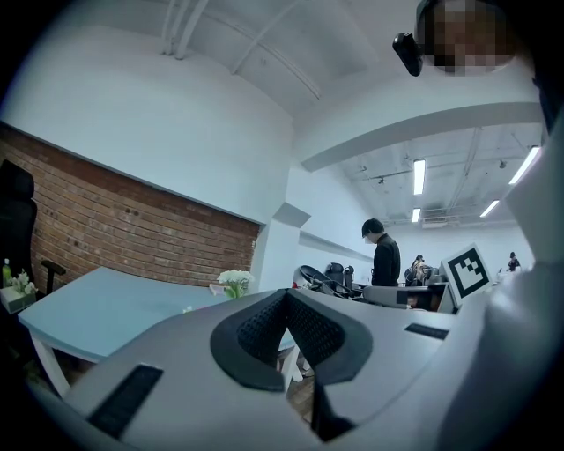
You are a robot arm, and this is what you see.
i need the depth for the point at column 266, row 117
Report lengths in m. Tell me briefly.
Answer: About 1.37 m.
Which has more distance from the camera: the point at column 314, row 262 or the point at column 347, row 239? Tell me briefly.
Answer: The point at column 347, row 239.
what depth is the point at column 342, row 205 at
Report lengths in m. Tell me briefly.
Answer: Looks like 2.43 m.
